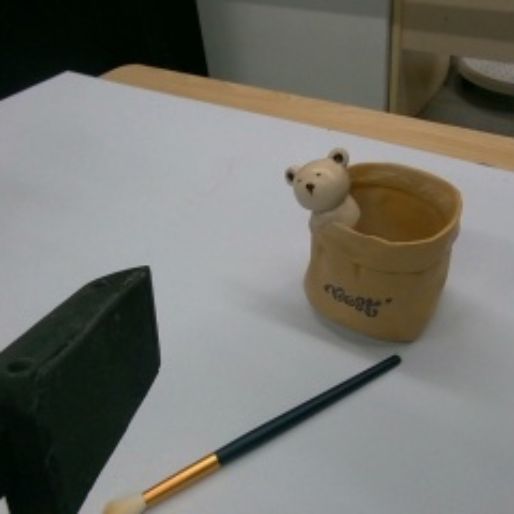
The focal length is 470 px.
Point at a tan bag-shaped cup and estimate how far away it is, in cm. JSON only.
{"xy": [382, 249], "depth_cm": 21.8}
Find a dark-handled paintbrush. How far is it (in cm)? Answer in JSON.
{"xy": [260, 440], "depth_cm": 22.4}
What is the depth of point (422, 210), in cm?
26.5
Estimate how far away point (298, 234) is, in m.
0.342
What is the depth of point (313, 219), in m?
0.237
